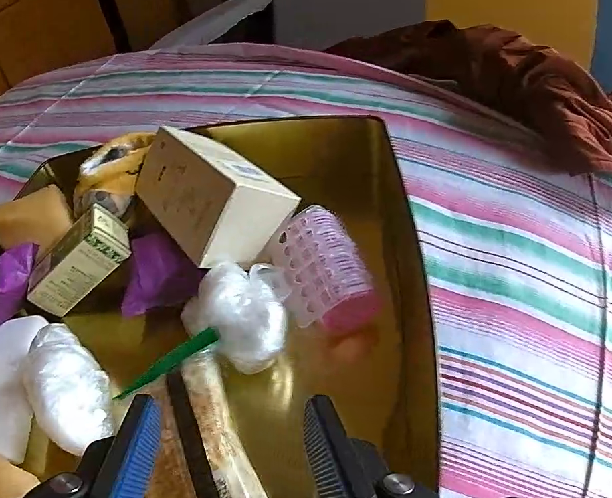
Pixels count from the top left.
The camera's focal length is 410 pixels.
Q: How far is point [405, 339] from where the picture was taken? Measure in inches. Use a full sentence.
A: Looking through the camera, point [405, 339] is about 8.2 in away.
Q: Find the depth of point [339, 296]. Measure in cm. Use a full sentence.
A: Point [339, 296] has a depth from the camera of 19.6 cm.
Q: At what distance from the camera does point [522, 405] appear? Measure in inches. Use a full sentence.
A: Point [522, 405] appears at a camera distance of 7.2 in.
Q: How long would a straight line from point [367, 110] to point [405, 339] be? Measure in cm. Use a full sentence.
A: Going straight from point [367, 110] to point [405, 339] covers 24.6 cm.
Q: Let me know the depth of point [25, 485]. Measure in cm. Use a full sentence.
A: The camera is separated from point [25, 485] by 11.3 cm.
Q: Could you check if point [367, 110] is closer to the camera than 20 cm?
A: No
